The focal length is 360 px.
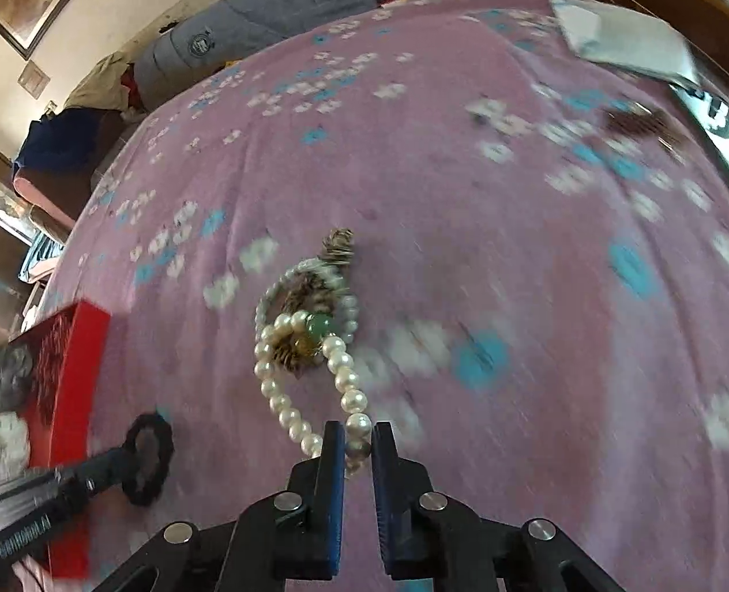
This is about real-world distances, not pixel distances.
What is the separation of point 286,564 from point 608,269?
6.57 inches

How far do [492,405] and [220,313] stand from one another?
161 mm

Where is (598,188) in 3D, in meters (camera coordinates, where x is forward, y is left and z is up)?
(0.157, -0.128, 0.063)

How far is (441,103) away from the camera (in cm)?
23.2

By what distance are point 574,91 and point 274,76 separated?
1.119 feet

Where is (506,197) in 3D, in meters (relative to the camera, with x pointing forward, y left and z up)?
(0.174, -0.075, 0.054)

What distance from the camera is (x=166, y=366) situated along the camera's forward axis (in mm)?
200

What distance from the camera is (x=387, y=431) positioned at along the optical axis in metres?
0.105

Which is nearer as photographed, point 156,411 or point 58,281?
point 156,411

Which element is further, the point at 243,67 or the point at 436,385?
the point at 243,67

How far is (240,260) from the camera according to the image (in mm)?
220

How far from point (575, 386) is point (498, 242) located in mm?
77

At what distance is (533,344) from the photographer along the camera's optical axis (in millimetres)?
134

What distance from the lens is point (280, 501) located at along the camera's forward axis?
69 mm

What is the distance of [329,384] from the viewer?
0.516ft

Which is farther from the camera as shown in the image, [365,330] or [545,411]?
[365,330]

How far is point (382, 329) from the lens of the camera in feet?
0.531

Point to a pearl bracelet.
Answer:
(296,421)

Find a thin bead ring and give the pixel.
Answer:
(316, 300)
